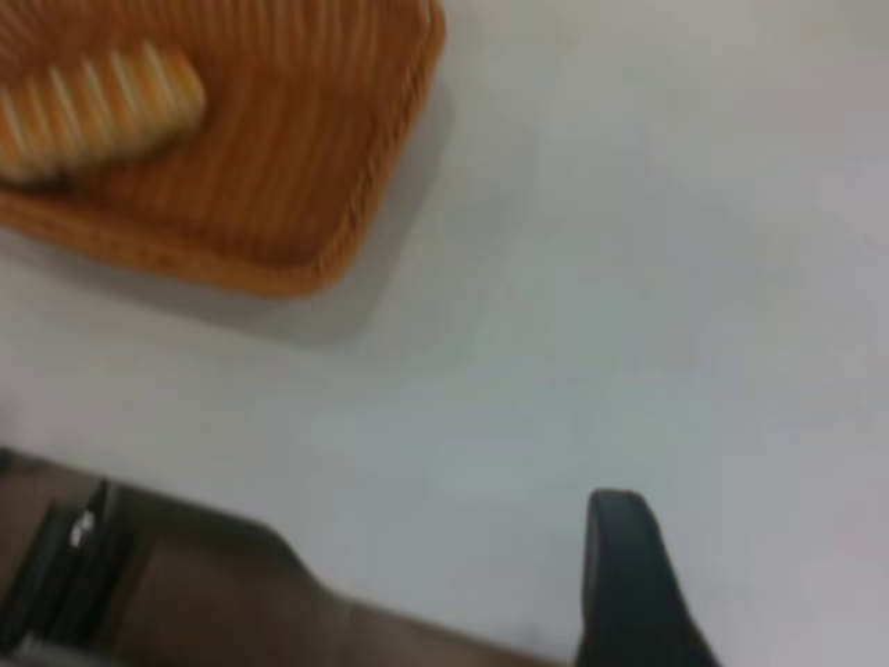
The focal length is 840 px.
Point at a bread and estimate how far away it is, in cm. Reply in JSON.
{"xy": [96, 111], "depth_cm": 50.2}
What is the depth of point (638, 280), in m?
0.527
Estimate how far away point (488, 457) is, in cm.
49.9
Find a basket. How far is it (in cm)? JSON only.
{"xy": [377, 179], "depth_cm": 45.1}
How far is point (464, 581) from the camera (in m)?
0.480
